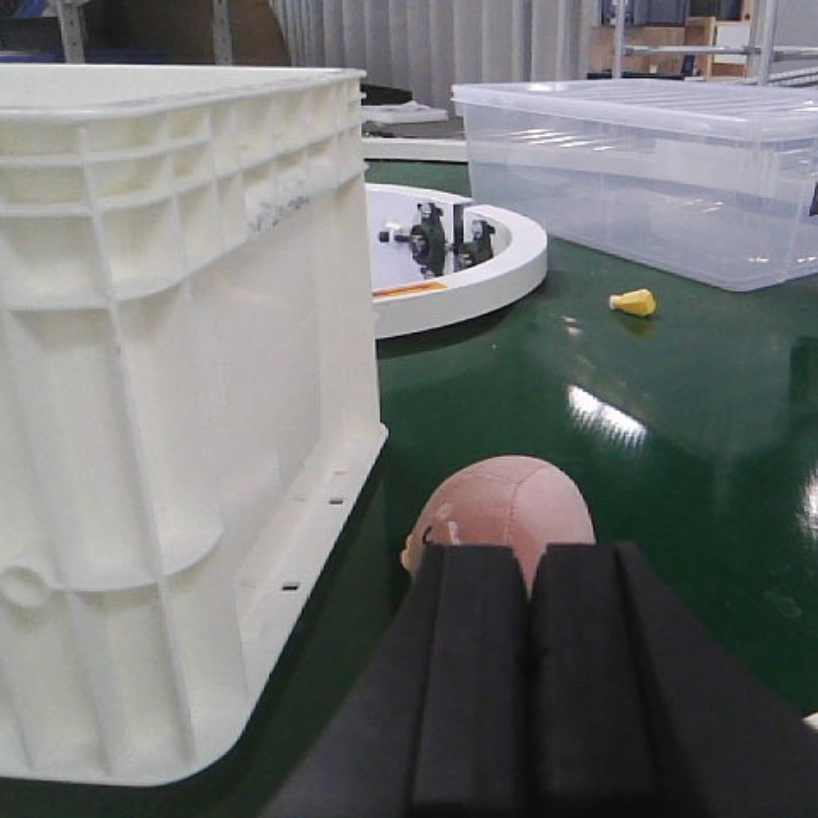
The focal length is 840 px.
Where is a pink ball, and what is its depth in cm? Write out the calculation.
Position in the image: (503, 501)
Endpoints: (425, 507), (594, 534)
Apparent size = √((594 - 425)² + (534 - 507)²) = 171 px
Actual size ≈ 7.4 cm
Depth = focal length · actual size / apparent size = 840 · 7.4 / 171 = 36.4 cm
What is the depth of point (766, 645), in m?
0.370
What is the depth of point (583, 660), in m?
0.092
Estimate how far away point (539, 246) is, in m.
0.887
